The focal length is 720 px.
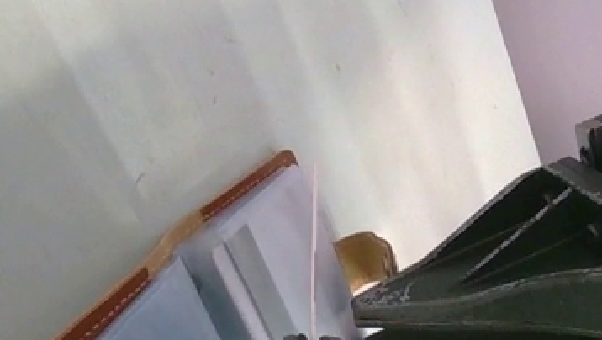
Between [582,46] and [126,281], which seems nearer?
[126,281]

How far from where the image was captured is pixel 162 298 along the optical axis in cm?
17.3

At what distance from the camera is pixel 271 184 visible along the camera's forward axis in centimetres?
23.2

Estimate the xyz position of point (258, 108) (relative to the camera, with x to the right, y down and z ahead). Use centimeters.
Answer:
(-1.5, -2.1, 25.9)

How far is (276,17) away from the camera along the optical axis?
0.285 m

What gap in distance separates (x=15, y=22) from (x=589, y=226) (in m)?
0.161

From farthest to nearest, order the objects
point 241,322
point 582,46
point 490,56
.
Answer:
point 582,46
point 490,56
point 241,322

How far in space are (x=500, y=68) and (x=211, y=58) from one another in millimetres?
372

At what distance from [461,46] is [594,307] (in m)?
0.330

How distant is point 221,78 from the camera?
0.245m

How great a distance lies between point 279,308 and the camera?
0.695 feet

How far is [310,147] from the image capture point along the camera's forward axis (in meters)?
0.283

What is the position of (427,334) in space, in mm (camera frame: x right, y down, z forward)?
(41, 52, 225)

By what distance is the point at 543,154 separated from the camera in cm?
68.1

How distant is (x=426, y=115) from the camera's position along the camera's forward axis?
0.402 m

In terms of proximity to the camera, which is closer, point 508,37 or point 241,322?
point 241,322

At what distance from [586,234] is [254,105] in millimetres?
118

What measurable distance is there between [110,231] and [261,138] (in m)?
0.082

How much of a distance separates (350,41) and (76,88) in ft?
0.571

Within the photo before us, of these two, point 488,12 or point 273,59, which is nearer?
point 273,59

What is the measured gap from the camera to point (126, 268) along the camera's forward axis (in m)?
0.187

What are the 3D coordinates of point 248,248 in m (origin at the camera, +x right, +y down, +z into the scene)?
(-0.015, 0.023, 0.207)

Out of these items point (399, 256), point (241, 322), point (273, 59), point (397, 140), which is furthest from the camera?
point (397, 140)
